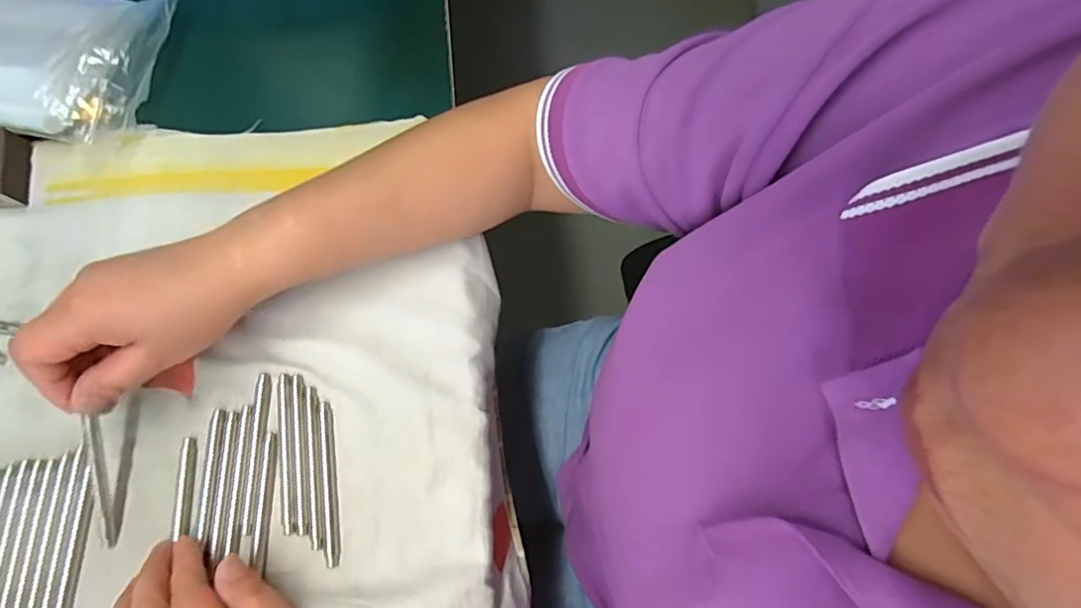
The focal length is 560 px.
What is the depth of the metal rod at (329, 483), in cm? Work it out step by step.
Opposite edges: (328, 402), (332, 567)
Actual span ~ 9.9 cm
Apparent span = sqrt((332 - 328)**2 + (567 - 402)**2) = 165 px
Depth = focal length * actual span / apparent span = 560 * 9.9 / 165 = 33.6 cm
